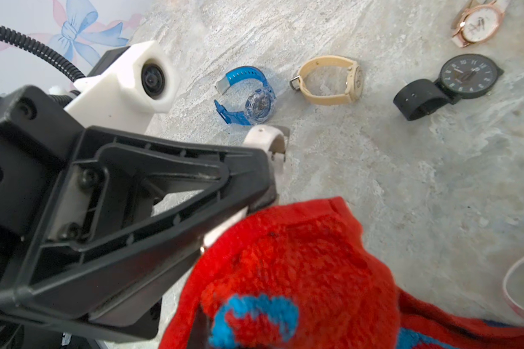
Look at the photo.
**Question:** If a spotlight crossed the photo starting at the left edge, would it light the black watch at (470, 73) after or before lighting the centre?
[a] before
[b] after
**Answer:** b

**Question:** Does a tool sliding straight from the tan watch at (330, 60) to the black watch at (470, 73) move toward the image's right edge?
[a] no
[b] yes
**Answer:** b

